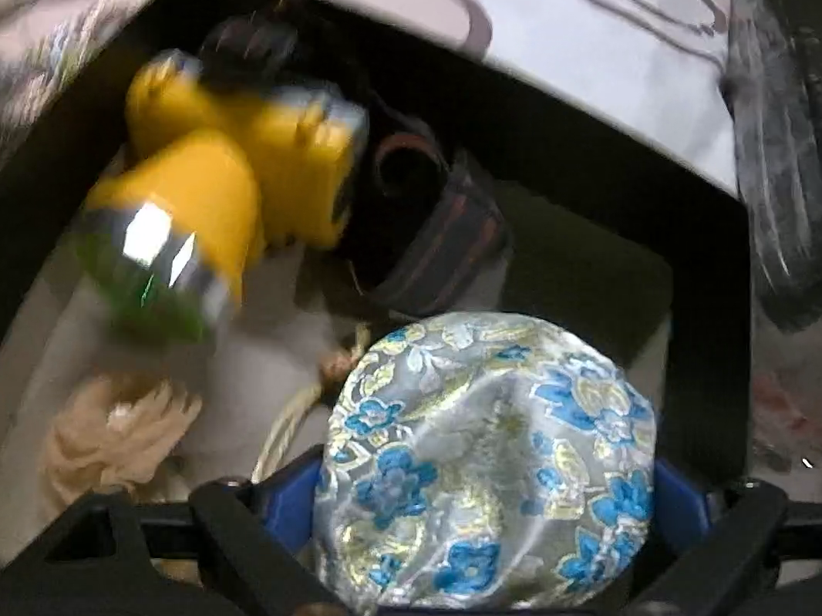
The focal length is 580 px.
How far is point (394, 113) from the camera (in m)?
0.154
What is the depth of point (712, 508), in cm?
9.5
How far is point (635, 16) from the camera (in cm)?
31.8
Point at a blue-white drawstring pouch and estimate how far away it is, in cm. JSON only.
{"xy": [487, 475], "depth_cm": 11.7}
